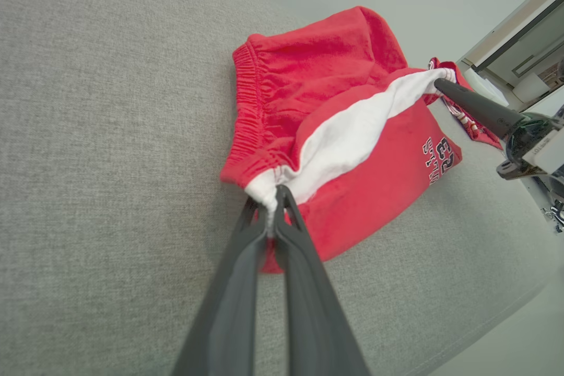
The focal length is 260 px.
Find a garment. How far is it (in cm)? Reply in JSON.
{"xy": [328, 84], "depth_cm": 19.6}
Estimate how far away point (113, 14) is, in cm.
18.9
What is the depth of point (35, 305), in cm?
9.8
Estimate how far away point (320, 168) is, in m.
0.137
